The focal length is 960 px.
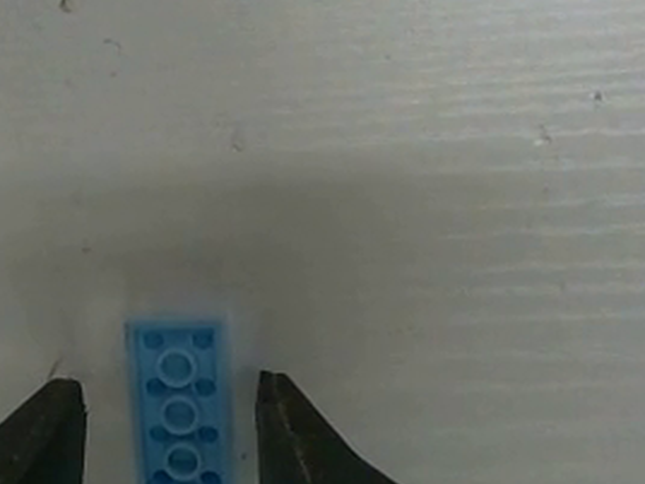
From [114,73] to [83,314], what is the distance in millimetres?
39

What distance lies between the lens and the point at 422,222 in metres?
0.147

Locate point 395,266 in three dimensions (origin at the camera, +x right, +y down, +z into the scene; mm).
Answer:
(11, 4, 148)

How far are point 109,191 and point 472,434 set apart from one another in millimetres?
69

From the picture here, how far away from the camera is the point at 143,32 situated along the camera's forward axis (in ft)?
0.469

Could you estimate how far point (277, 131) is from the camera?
145 millimetres

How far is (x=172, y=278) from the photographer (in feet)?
0.491

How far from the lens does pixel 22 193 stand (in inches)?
5.83

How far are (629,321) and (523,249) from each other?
1.9 cm

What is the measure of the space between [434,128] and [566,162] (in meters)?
0.020

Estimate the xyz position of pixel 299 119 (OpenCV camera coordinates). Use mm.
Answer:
(-4, -18, 145)

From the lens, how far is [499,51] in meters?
0.142

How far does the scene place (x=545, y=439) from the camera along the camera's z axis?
6.02 inches

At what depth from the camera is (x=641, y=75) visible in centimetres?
14.2

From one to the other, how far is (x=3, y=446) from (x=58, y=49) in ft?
0.214

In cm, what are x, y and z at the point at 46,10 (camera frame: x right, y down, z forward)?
(-4.2, -3.5, 14.3)

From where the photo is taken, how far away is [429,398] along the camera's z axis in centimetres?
15.2
